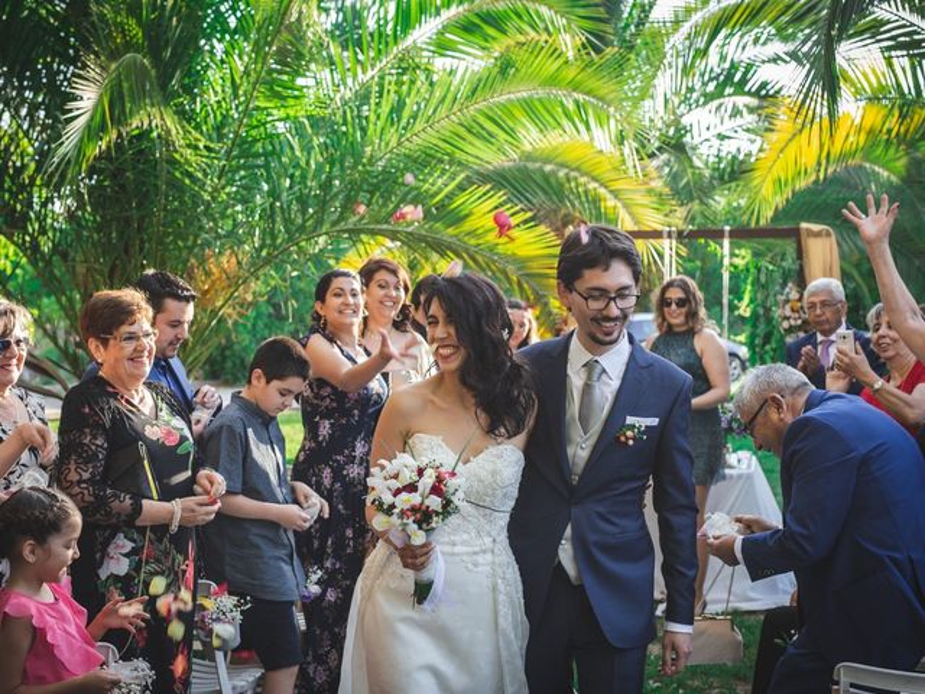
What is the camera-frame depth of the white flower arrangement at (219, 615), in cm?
501.6
